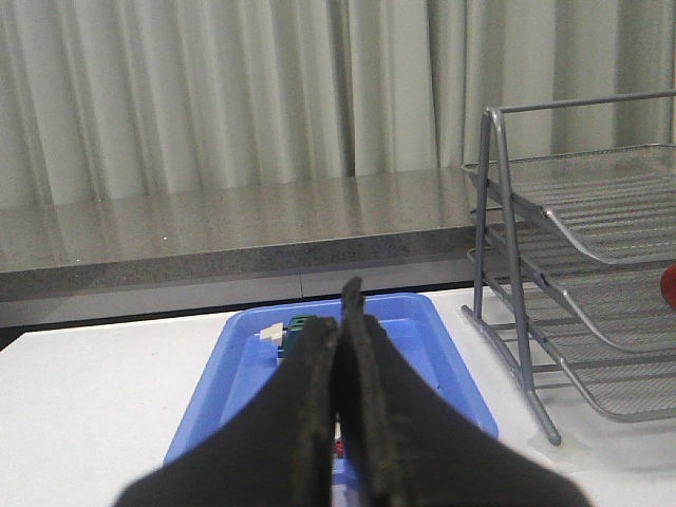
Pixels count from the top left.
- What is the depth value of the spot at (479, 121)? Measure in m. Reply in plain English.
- Approximately 1.184 metres.
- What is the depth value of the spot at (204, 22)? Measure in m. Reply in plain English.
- Approximately 1.098 metres.
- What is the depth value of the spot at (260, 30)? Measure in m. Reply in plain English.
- Approximately 1.110 metres.
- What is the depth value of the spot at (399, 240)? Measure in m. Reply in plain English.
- Approximately 0.711 metres.
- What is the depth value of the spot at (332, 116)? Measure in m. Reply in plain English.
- Approximately 1.155 metres.
